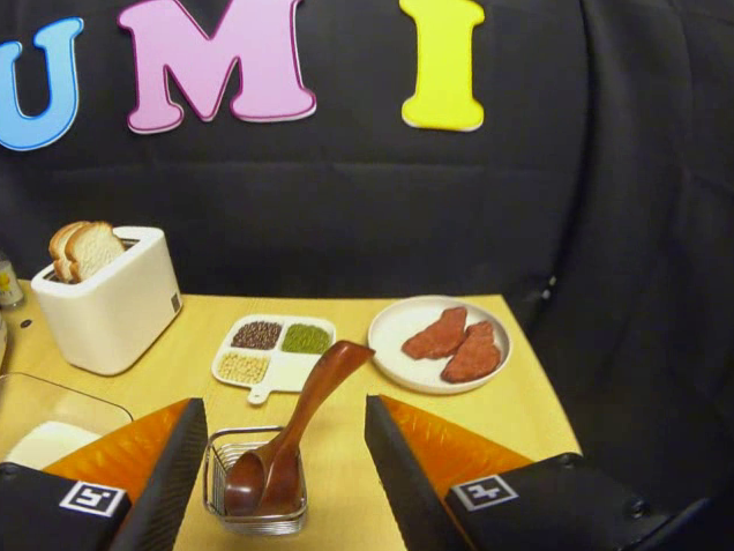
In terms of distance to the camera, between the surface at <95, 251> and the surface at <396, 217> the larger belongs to the surface at <396, 217>.
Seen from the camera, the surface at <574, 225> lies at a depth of 76 centimetres.
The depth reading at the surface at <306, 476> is 32 centimetres.
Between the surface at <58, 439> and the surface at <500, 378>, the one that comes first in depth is the surface at <58, 439>.
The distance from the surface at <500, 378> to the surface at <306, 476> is 27 centimetres.
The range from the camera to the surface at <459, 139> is 64 centimetres.
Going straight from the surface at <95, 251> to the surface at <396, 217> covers 52 centimetres.
